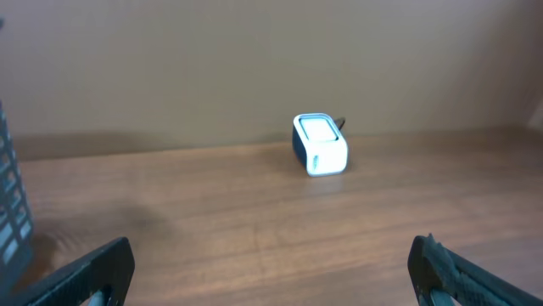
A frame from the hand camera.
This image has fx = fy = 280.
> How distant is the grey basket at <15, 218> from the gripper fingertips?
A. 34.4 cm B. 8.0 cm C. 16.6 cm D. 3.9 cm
A
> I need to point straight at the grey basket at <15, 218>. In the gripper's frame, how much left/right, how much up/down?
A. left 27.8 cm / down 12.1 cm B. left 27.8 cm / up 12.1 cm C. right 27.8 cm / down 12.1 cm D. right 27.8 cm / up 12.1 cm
A
